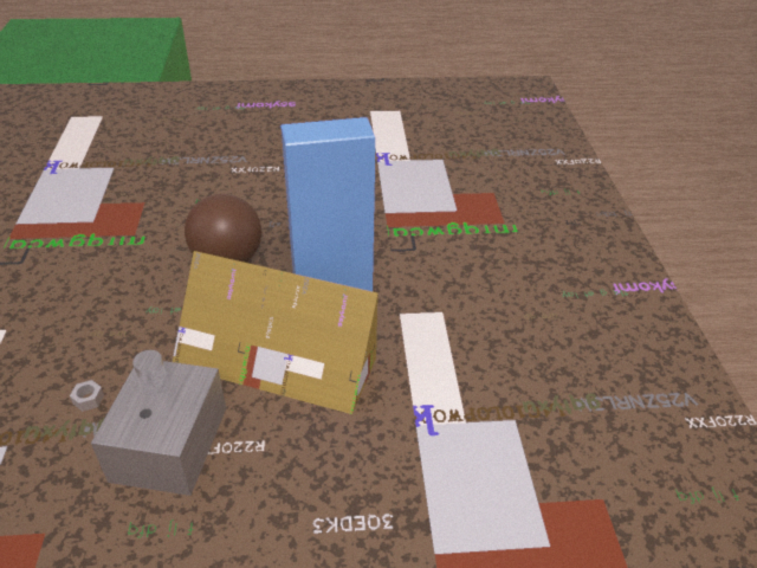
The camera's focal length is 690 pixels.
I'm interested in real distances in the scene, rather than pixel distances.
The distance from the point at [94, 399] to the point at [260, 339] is 0.11 metres.
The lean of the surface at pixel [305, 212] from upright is 0 deg.
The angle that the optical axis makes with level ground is 42 deg.
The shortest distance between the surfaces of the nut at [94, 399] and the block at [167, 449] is 0.03 metres.
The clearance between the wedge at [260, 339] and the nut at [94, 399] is 0.04 metres.
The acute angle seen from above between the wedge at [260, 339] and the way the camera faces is 74 deg.
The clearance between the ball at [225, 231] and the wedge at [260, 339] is 0.03 metres.
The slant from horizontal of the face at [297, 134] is 0 deg.
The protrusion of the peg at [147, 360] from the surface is 0.02 metres.
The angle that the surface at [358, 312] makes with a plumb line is 39 deg.
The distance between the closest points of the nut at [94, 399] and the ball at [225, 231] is 0.12 metres.
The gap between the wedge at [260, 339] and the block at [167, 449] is 0.02 metres.
